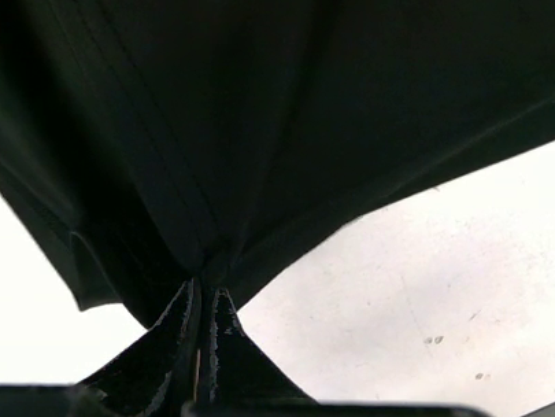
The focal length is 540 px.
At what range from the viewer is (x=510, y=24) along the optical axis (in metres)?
0.201

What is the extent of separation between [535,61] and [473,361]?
153 millimetres

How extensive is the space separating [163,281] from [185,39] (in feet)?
0.282

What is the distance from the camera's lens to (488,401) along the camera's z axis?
0.299 meters

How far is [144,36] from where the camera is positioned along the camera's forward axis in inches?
6.97

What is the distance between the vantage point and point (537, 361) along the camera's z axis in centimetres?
29.2

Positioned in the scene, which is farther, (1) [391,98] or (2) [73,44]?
(1) [391,98]

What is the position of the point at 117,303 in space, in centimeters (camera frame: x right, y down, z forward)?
(-6.9, 4.1, 22.3)

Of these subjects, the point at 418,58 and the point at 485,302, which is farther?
the point at 485,302

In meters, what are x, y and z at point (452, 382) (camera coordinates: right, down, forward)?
(0.092, 0.092, 0.287)

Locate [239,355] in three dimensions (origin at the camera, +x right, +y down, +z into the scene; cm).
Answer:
(-0.7, 2.6, 9.2)

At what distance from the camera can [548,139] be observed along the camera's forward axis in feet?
0.759

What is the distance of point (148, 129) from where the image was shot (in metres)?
0.188

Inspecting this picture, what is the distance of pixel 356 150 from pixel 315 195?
0.075ft

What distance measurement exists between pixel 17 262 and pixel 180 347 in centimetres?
14.6

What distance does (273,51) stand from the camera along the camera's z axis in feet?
0.614

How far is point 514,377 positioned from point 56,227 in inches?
9.72

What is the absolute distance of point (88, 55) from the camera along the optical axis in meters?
0.175

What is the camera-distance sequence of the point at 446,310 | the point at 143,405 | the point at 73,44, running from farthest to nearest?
the point at 446,310 → the point at 73,44 → the point at 143,405

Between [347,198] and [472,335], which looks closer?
[347,198]

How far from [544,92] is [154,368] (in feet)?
0.622

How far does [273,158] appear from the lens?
0.202 metres

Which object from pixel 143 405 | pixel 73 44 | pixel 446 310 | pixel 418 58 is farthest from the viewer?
pixel 446 310
